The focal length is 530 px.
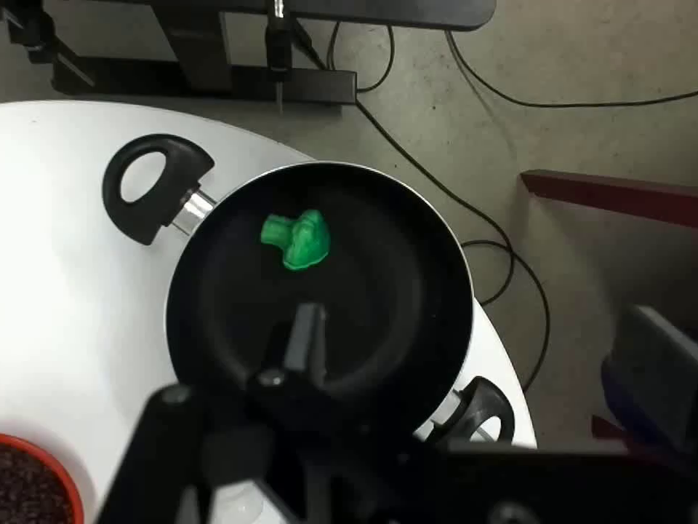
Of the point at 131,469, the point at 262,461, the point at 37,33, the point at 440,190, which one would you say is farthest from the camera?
the point at 440,190

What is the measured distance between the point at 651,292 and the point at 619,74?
22.34 inches

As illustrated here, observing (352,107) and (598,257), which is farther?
(598,257)

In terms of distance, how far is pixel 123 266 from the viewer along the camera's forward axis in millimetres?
486

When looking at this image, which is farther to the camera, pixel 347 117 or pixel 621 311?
pixel 621 311

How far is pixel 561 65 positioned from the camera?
1.281 meters

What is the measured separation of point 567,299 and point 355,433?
1.384 metres

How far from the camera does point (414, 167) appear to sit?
1253 mm

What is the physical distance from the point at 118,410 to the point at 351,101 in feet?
2.810

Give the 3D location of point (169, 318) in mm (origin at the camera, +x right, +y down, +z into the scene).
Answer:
(-135, 43, 408)

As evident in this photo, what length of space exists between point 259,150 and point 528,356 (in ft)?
3.539

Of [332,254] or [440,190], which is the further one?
[440,190]

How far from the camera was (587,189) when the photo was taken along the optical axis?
1.054 metres

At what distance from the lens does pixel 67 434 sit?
0.492 metres

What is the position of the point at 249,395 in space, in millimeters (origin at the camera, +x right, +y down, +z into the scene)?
(-21, 28, 114)

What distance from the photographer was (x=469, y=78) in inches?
49.20

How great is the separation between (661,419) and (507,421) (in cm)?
34.0

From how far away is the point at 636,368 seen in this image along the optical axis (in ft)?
0.475

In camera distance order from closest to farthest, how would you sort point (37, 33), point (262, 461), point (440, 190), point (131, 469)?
point (131, 469)
point (262, 461)
point (37, 33)
point (440, 190)

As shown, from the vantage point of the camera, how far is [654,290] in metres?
1.392

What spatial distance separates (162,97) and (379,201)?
77.0 centimetres

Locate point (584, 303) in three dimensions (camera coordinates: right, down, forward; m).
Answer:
(0.610, 0.107, 1.365)

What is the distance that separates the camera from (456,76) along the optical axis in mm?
1244
